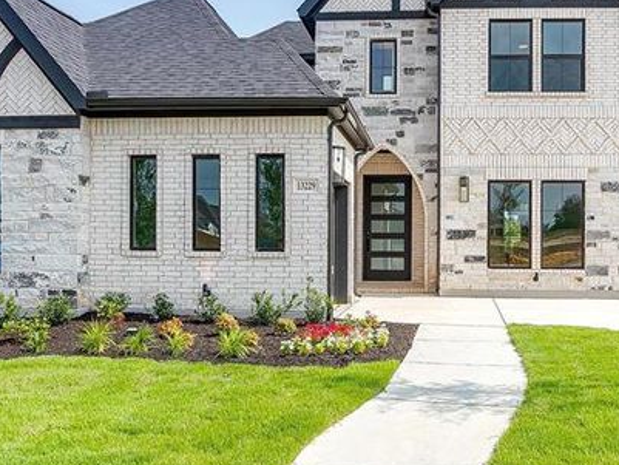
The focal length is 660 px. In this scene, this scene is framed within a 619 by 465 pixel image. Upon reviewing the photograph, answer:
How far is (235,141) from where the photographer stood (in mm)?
11017

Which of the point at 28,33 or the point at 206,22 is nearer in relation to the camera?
the point at 28,33

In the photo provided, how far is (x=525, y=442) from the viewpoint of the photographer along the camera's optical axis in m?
4.78

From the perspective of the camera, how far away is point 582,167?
549 inches

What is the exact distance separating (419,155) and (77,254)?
311 inches

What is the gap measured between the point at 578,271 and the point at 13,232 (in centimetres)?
1102

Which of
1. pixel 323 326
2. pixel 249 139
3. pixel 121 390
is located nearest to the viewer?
pixel 121 390

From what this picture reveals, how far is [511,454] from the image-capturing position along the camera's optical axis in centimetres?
455

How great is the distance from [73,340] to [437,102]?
31.3ft

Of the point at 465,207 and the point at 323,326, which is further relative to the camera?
the point at 465,207

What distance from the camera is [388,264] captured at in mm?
16643

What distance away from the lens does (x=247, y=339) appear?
8.50 meters

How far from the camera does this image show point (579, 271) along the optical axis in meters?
14.0

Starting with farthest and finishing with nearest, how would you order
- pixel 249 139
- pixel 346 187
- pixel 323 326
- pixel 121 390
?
pixel 346 187
pixel 249 139
pixel 323 326
pixel 121 390

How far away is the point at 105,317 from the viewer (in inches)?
420

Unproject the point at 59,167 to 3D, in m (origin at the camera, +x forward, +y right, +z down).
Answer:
(11.13, -3.94, -1.04)

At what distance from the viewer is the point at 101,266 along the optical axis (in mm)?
11377

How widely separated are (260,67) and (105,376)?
5.97 metres

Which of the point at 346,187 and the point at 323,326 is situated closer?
the point at 323,326

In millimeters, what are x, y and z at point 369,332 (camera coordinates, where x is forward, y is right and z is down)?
(8808, 829, 1340)

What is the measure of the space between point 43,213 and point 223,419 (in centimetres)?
676

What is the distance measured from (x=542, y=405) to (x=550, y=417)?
412 millimetres

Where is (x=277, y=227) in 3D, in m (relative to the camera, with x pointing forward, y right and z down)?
(10.95, -0.49, -0.08)
